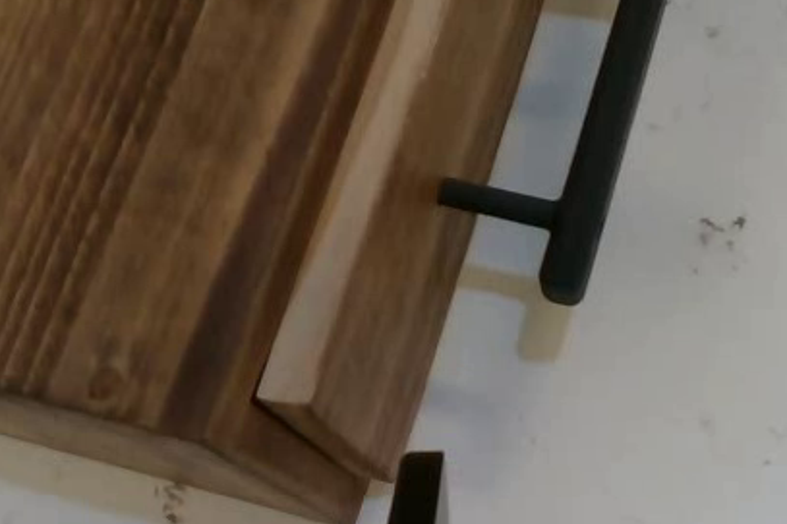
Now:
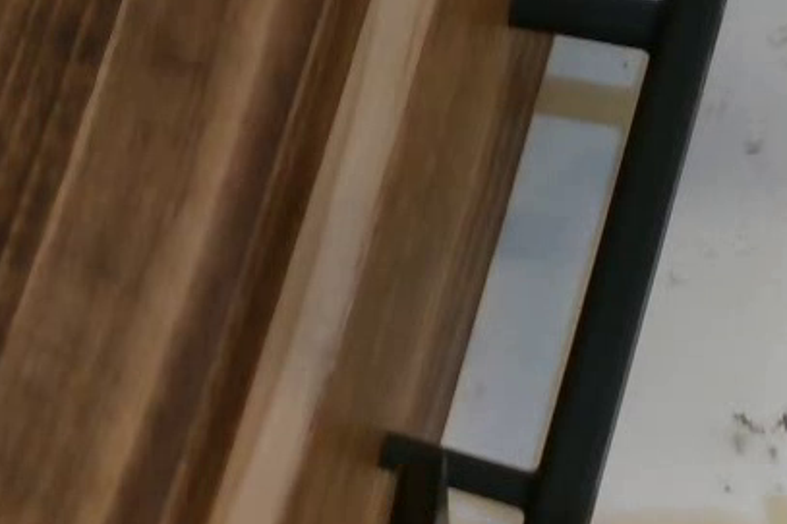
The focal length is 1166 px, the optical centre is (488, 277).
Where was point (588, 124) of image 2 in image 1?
[583, 19]
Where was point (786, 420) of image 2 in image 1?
[740, 221]
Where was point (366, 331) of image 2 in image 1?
[441, 72]
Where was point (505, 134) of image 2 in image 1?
[525, 4]
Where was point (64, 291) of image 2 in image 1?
[233, 9]
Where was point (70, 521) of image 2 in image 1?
[240, 152]
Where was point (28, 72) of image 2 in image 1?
out of view
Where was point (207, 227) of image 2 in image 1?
out of view
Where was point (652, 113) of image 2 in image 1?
out of view
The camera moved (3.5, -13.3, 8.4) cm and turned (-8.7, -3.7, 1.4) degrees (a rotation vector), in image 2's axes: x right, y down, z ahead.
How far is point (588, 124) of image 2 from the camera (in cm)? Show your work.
Match in image 1: (583, 19)
Lens distortion: small
With the camera's turn undone = (583, 19) rotated by (8.7, 3.7, -1.4) degrees = (657, -181)
Shift in y = -181 - 124 = -305 px
Pixels from centre = -181 - 277 = -458 px
Depth = (focal length · move down - pixels from centre · move ahead) / shift = (1166 · (-13.3) - (-458) · 8.4) / (-305) = (-15507.8 - (-3847.2)) / (-305) = -11660.6 / (-305) = 38.2 cm
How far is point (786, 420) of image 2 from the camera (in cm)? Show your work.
Match in image 1: (740, 221)
Lens distortion: small
With the camera's turn undone = (740, 221) rotated by (8.7, 3.7, -1.4) degrees = (822, 31)
Shift in y = 31 - 420 = -389 px
Pixels from centre = 31 - 277 = -246 px
Depth = (focal length · move down - pixels from centre · move ahead) / shift = (1166 · (-13.3) - (-246) · 8.4) / (-389) = (-15507.8 - (-2066.4)) / (-389) = -13441.4 / (-389) = 34.6 cm
